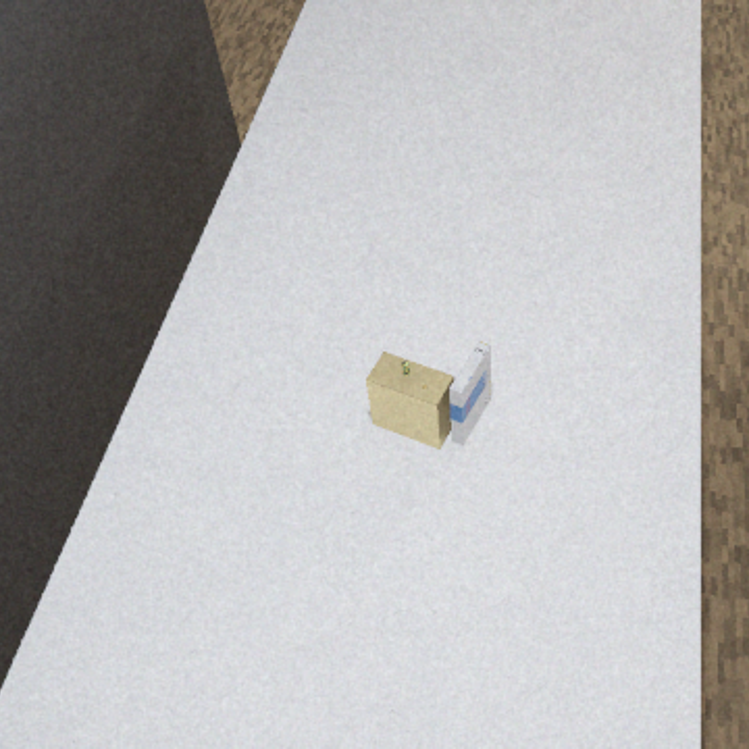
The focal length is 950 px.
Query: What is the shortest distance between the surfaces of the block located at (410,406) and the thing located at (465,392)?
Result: 0.2 inches
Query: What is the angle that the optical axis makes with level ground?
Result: 52 degrees
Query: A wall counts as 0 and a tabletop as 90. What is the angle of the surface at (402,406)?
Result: 0 degrees
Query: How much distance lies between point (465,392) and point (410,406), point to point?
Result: 1.9 inches
